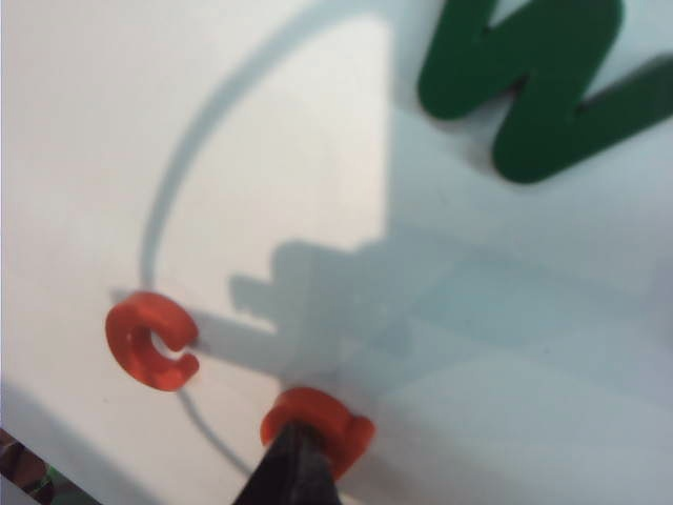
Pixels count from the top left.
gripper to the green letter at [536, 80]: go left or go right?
Right
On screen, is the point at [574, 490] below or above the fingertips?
Below
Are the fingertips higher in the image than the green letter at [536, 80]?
No
